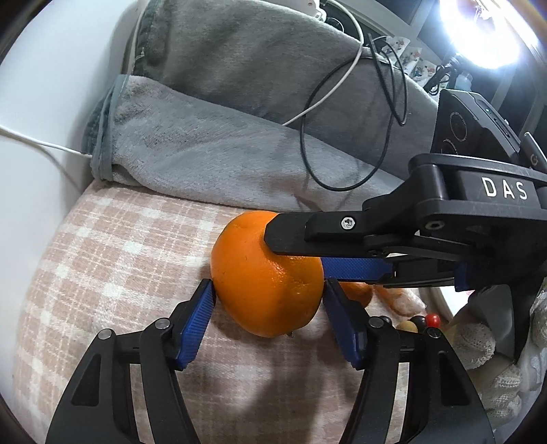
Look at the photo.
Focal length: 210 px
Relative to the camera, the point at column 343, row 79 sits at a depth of 0.161 metres.
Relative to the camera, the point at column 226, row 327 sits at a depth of 0.125 metres.
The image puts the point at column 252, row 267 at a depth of 0.098 metres.
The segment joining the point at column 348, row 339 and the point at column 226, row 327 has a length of 0.083 metres.
